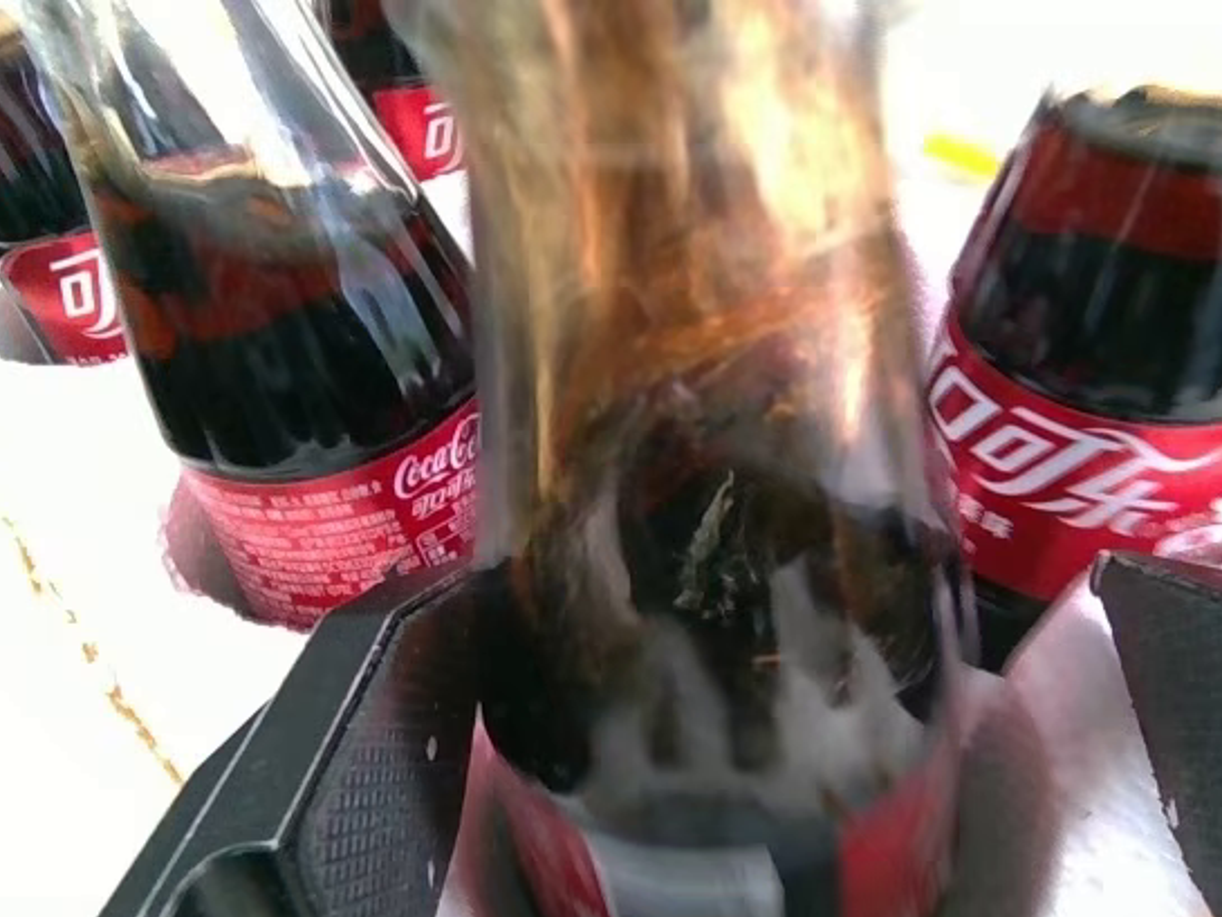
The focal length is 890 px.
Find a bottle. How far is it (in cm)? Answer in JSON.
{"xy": [285, 267], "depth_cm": 10.7}
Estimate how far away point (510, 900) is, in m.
0.09
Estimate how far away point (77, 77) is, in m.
0.10
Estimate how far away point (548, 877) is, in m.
0.09
